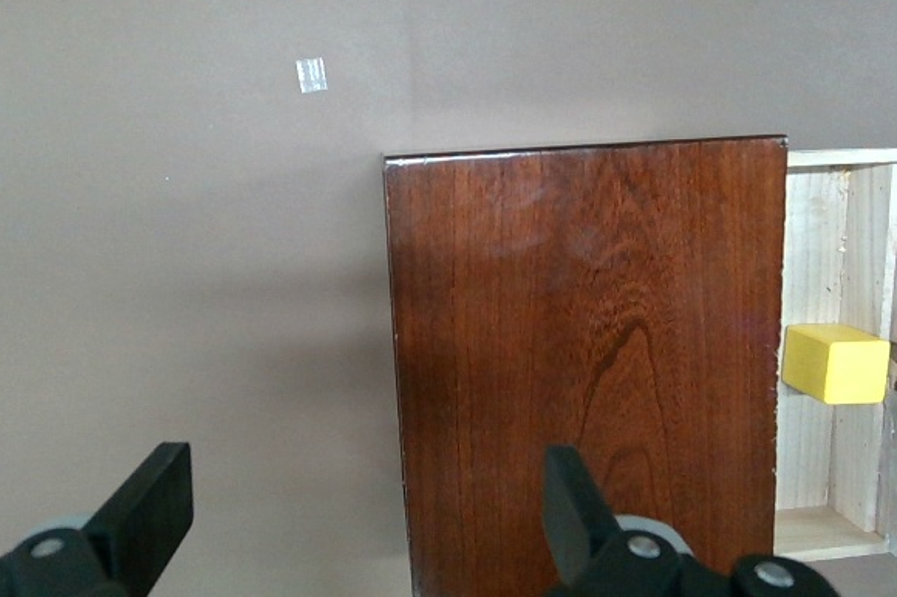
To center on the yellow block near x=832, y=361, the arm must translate right.
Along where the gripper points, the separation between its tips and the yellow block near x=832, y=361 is 0.279 metres.
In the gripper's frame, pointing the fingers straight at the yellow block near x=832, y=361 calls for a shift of 0.330 metres right and 0.059 metres down.
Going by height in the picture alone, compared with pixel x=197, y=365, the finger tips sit lower.
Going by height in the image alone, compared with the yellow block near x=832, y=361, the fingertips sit lower.
